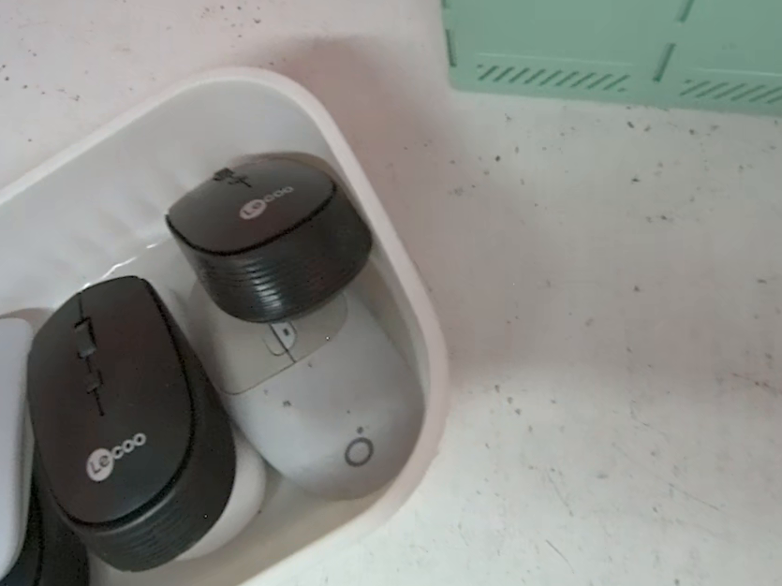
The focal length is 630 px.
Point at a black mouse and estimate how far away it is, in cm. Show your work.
Position in the image: (125, 404)
Endpoints: (55, 312), (193, 543)
Apparent span = √((193 - 55)² + (543 - 312)²) = 269 px
True span ≈ 9.9 cm
Distance from the camera = focal length · true span / apparent span = 630 · 9.9 / 269 = 23.2 cm
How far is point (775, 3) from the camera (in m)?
0.20
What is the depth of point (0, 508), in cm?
22.8
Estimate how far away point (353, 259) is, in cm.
21.6
